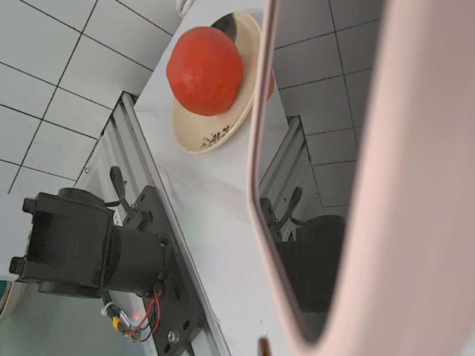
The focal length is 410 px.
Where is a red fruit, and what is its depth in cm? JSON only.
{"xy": [205, 65], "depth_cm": 40.7}
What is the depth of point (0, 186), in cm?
65.2
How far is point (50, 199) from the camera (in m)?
0.326
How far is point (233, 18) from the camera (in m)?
0.462
